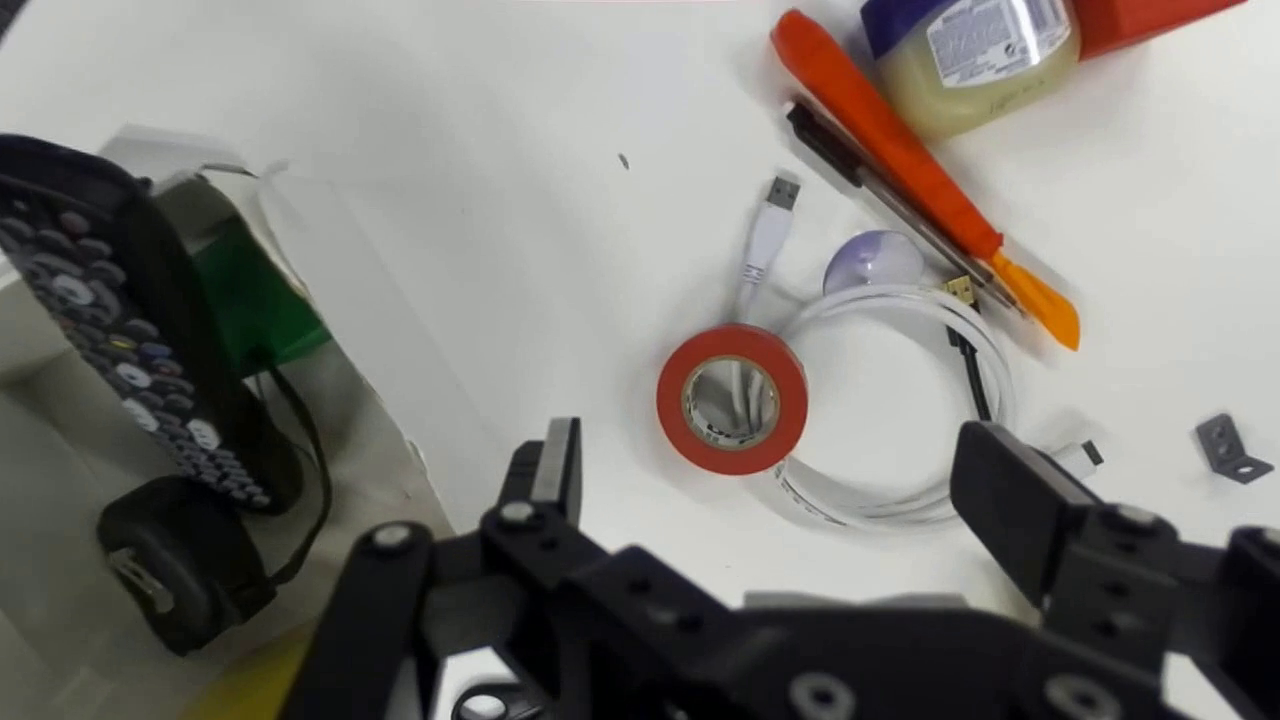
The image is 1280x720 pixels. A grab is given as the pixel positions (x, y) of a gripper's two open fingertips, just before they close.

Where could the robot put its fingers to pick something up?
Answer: [[645, 441], [809, 341]]

